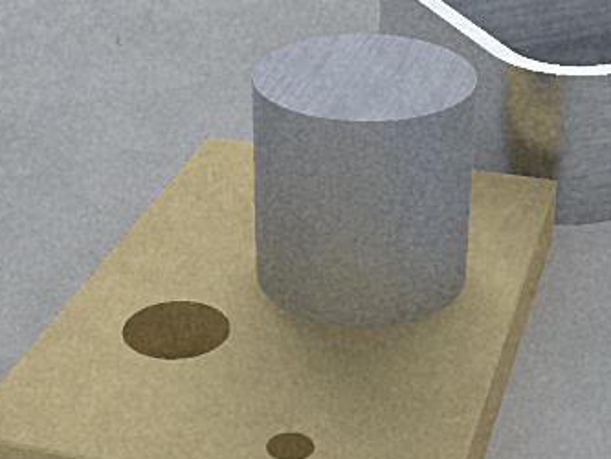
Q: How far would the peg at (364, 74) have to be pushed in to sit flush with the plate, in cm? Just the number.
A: 4
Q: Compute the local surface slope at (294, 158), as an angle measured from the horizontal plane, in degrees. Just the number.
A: 90
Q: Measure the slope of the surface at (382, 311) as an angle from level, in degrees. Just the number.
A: 90
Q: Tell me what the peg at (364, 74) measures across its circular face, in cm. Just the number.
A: 4
